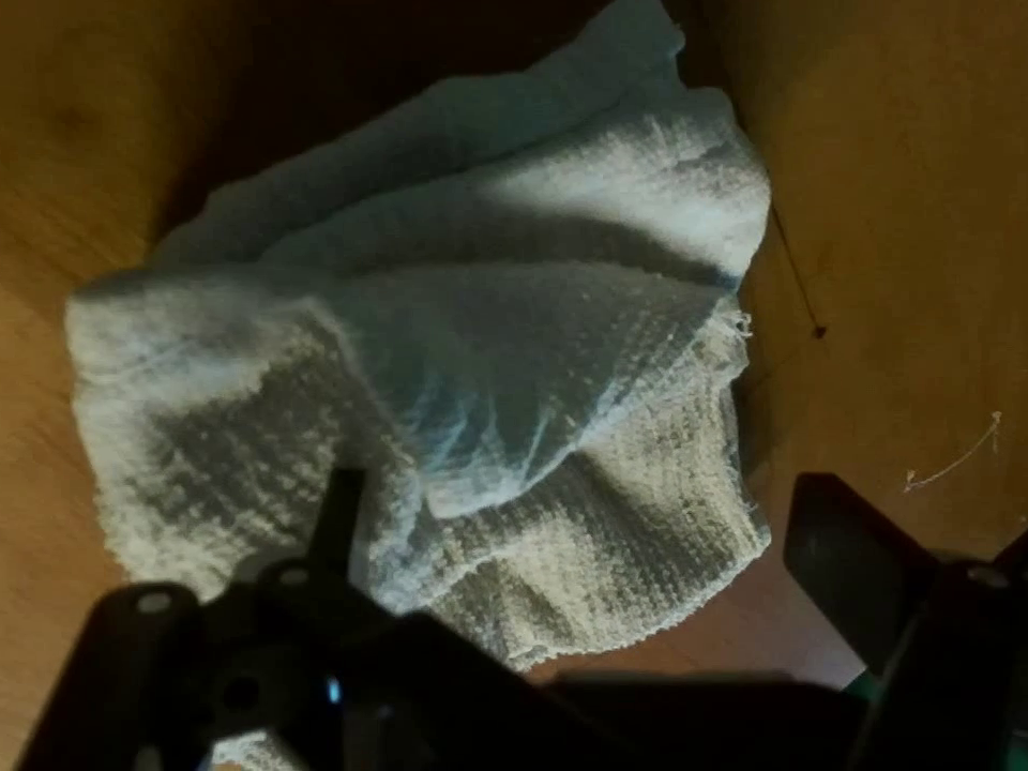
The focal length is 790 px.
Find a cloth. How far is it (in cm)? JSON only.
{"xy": [493, 365], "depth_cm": 15.5}
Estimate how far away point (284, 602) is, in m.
0.109
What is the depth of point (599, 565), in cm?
22.6
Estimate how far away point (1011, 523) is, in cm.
38.3
